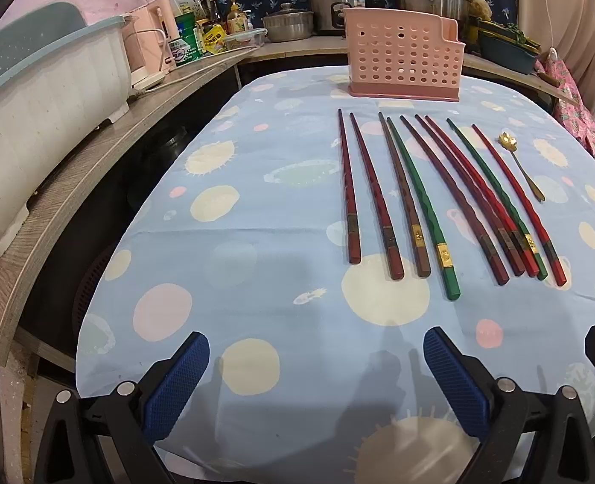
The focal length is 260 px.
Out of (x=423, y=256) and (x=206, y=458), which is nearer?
(x=206, y=458)

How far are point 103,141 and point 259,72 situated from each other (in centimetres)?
53.3

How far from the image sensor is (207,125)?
14.20 inches

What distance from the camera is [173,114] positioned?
52.0cm

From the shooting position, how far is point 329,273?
16.3 centimetres

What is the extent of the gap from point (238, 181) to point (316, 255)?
11.7cm

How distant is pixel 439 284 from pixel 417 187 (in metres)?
0.092

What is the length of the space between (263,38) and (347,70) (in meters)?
0.430

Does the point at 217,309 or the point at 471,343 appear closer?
the point at 471,343

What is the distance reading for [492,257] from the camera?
0.471ft

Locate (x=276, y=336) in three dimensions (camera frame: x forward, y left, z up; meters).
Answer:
(0.141, 0.012, -0.053)

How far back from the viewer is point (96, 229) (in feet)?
1.599

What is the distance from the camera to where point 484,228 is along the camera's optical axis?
6.28 inches

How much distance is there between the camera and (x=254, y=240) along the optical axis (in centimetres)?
19.0

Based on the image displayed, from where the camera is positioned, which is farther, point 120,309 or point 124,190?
point 124,190

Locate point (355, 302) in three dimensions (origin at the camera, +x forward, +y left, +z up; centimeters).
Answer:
(14.7, -3.4, -3.5)

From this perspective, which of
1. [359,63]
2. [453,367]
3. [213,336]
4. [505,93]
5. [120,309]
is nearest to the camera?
[453,367]

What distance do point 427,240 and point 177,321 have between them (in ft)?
0.586

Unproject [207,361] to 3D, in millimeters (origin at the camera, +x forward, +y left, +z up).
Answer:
(110, 44, -56)

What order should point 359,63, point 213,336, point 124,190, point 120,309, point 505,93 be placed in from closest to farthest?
1. point 213,336
2. point 120,309
3. point 359,63
4. point 505,93
5. point 124,190

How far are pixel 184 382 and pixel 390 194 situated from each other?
19.0 cm

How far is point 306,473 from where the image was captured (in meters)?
0.088

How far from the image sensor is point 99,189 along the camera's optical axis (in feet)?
1.615
